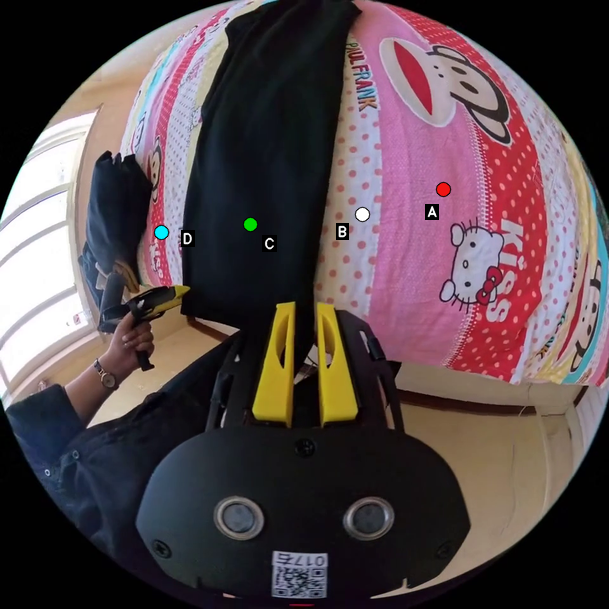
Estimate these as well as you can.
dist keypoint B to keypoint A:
7 centimeters
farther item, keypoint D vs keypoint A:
Keypoint D
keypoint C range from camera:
17 centimeters
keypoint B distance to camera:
13 centimeters
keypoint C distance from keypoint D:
26 centimeters
